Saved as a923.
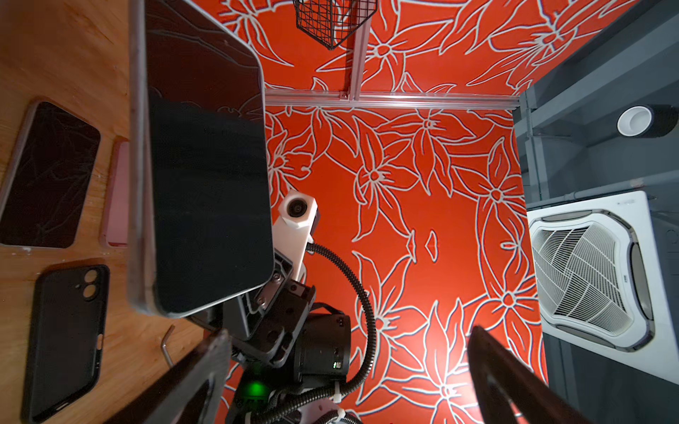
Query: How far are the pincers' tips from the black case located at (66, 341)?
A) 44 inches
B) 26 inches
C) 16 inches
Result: C
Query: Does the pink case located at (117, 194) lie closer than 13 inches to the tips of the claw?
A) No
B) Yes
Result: A
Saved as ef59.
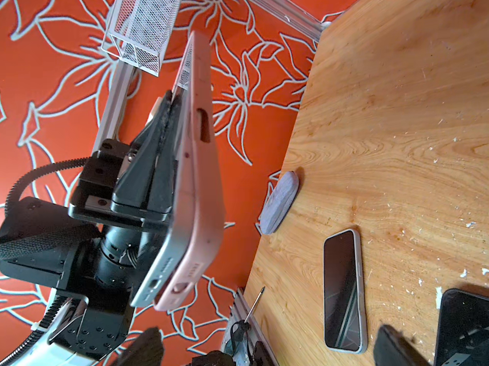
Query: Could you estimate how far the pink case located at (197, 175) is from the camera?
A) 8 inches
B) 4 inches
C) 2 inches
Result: B
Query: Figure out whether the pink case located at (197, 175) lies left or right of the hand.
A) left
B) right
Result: A
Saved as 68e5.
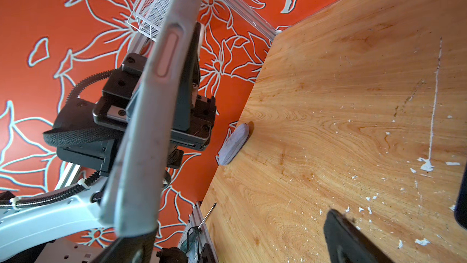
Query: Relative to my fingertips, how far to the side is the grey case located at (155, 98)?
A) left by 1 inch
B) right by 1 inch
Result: A
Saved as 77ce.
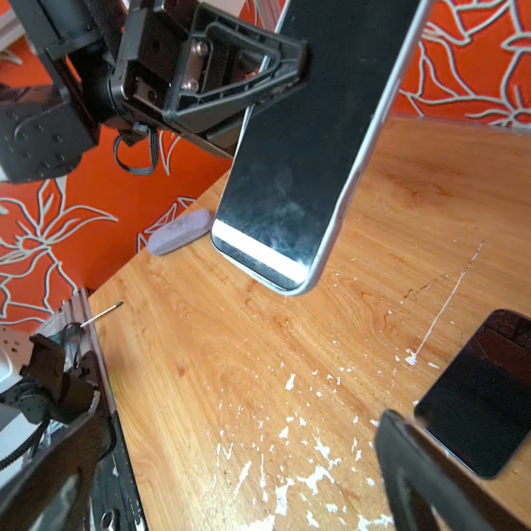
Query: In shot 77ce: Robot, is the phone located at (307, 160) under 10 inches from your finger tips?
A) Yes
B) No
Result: A
